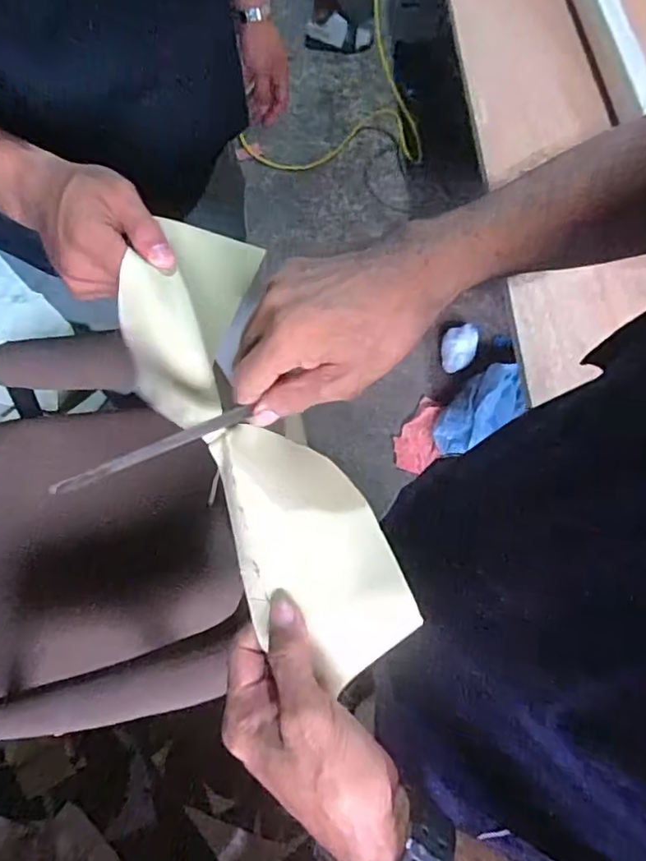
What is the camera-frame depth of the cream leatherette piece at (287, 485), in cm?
38.0
